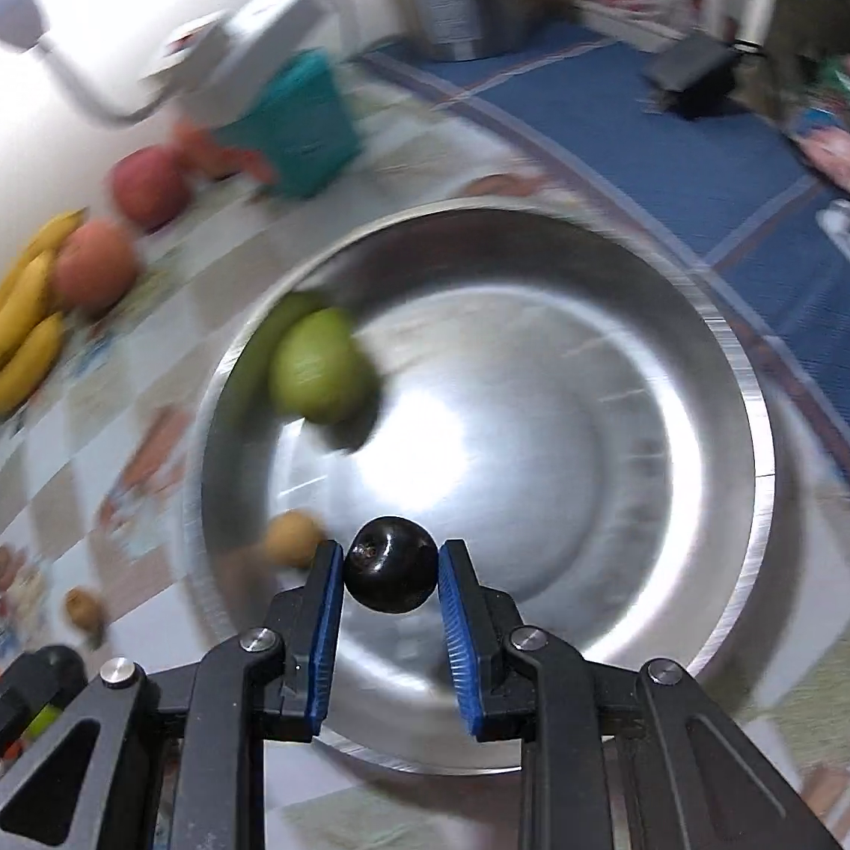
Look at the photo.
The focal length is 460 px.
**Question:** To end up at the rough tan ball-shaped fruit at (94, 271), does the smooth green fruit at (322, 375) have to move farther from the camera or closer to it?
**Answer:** farther

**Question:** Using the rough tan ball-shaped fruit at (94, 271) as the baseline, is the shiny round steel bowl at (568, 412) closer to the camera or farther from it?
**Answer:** closer

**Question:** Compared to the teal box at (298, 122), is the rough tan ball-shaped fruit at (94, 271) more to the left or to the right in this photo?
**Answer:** left

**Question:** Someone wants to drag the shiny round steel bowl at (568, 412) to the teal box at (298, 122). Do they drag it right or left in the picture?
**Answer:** left

